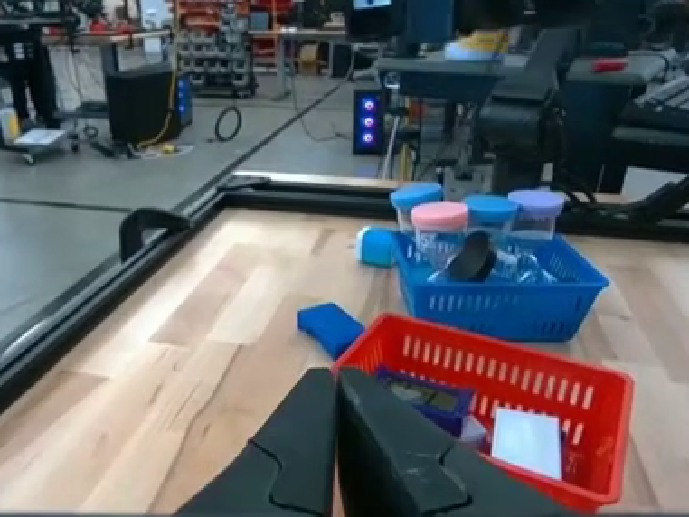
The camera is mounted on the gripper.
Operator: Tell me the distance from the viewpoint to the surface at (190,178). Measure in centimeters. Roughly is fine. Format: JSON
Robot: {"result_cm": 376}
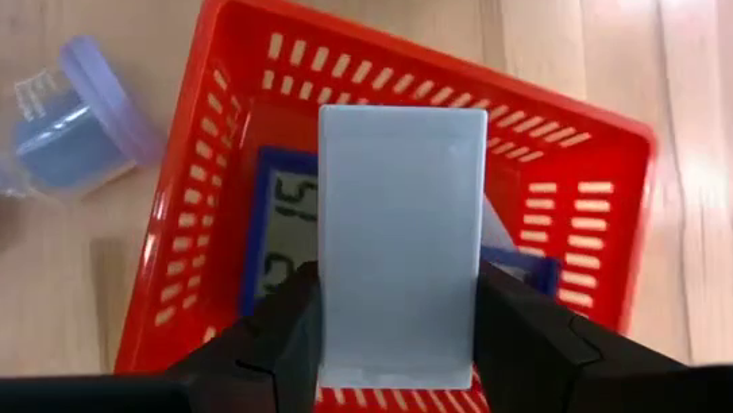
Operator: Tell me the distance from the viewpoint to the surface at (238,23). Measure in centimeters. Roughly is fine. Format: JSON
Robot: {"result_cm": 12}
